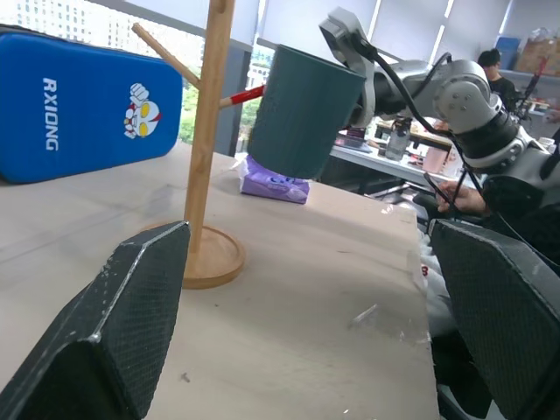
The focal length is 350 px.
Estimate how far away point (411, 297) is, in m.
0.386
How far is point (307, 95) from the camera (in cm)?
28.2
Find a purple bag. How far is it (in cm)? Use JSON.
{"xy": [274, 184], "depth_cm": 57.1}
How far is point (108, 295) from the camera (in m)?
0.061
